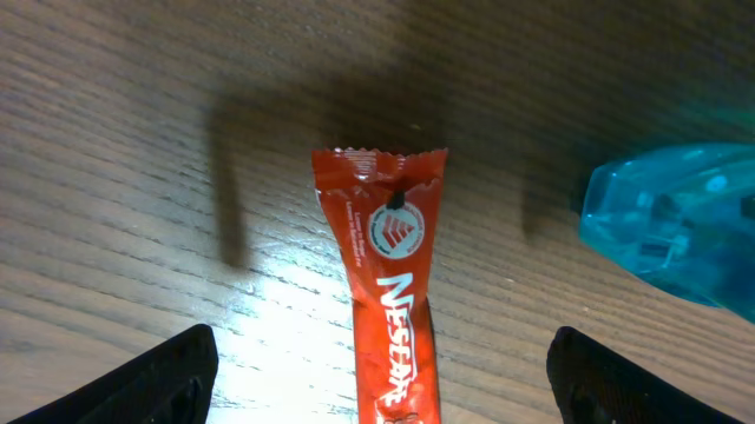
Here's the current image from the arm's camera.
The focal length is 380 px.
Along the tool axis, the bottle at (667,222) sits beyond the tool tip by 1.2 cm.
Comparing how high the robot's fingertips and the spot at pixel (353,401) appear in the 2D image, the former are higher.
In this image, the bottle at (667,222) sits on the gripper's right.
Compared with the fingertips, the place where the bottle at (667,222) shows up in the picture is higher.
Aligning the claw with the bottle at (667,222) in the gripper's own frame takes 7.1 cm right and 2.9 cm up.
